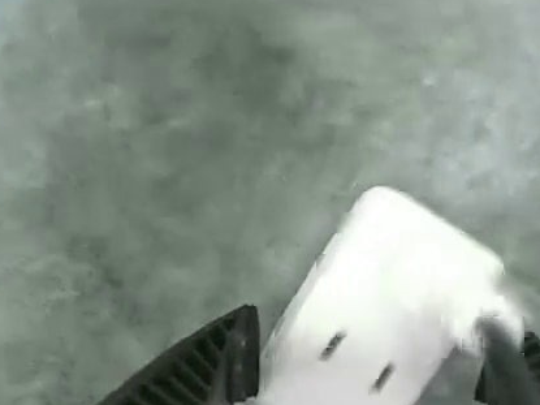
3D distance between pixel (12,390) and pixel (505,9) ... 14.0 cm
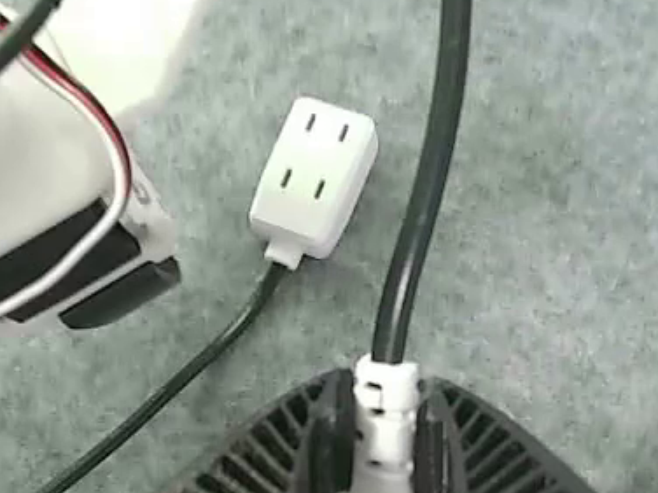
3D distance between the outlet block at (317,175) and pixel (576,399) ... 11.3 cm
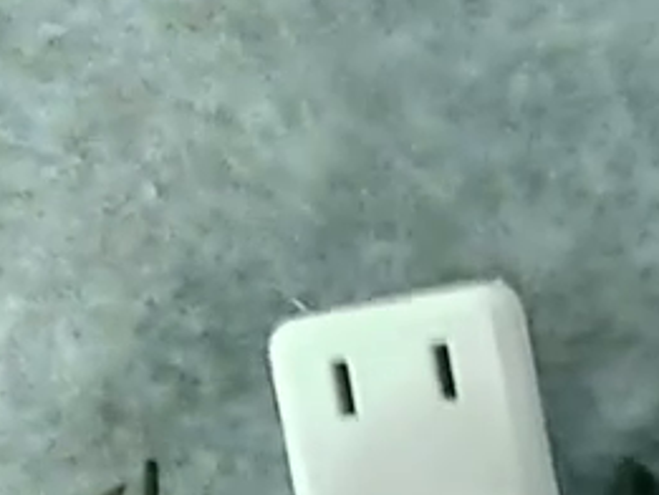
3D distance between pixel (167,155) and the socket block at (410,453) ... 5.0 cm
